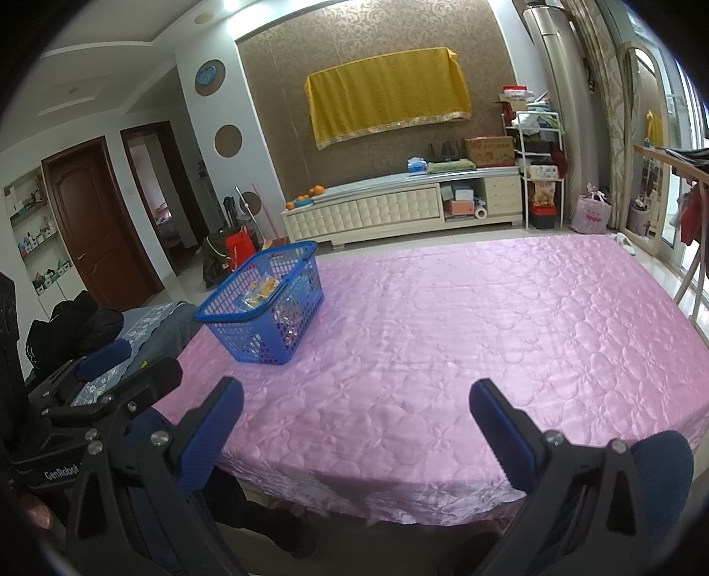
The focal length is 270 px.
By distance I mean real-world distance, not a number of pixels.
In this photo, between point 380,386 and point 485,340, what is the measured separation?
0.176m

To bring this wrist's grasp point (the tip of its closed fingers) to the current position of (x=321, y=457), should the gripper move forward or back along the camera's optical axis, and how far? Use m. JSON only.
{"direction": "forward", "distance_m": 0.163}

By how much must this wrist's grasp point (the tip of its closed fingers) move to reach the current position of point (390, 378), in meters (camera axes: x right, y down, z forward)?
(0.048, 0.075, 0.246)

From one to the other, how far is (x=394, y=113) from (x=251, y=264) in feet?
5.421

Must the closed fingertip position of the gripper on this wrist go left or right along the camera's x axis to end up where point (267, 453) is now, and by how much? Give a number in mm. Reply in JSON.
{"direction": "left", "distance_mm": 120}

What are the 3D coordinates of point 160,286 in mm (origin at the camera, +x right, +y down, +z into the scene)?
(-2268, -156, 2553)

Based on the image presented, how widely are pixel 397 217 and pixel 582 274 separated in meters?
1.460

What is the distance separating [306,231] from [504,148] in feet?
5.049

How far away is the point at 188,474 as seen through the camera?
0.062 meters

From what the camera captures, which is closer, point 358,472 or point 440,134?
point 358,472

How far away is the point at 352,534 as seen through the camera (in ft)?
1.553

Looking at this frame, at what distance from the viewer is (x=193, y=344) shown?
0.581 metres

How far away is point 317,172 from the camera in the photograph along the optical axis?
79.22 inches

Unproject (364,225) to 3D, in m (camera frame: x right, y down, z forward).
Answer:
(0.056, -0.520, 1.849)

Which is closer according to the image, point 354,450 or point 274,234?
point 354,450

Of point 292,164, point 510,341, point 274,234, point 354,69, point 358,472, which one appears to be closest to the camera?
point 358,472

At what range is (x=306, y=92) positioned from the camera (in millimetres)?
1540

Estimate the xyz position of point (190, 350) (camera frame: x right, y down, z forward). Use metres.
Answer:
(-0.404, 0.122, 0.564)

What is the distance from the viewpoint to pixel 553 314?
373 mm

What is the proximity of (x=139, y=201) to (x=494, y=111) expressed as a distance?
3.617 metres

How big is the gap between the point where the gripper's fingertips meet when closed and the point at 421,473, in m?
0.205

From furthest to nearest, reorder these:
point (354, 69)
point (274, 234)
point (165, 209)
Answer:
point (165, 209) > point (274, 234) > point (354, 69)

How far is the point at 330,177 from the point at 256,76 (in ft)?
3.733

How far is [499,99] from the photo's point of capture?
136.9 centimetres

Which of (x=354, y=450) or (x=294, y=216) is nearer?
(x=354, y=450)

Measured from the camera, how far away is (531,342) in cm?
34.5

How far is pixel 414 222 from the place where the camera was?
176.9 cm
